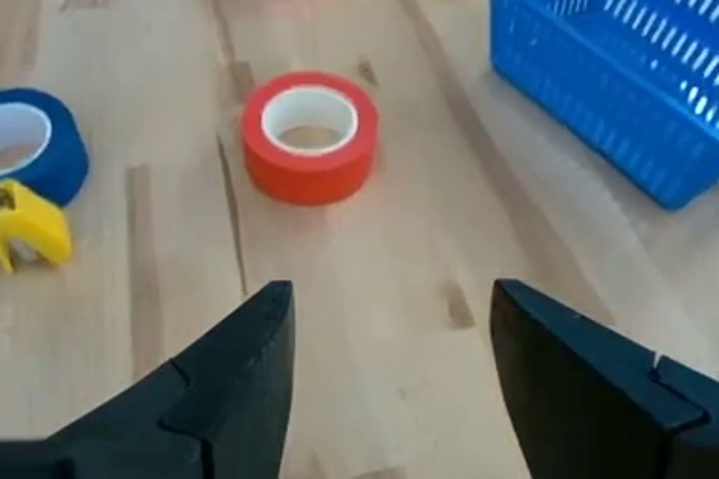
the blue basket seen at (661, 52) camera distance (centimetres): 35
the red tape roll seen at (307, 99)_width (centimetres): 6
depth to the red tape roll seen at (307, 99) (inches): 11
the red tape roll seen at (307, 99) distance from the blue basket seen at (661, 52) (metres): 0.21
